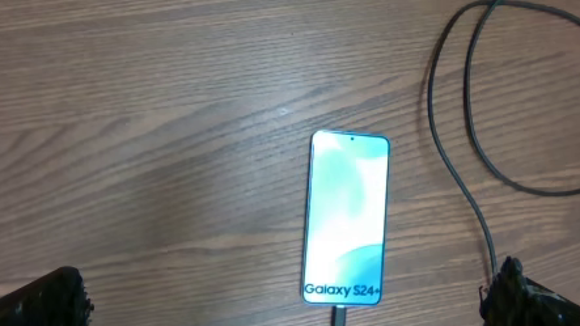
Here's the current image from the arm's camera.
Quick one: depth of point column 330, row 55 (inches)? Around 16.0 in.
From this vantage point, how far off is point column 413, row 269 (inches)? Somewhere near 16.3 in.
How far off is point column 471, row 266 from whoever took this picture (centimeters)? The depth is 42.2 cm.
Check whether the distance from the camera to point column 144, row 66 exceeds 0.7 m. no
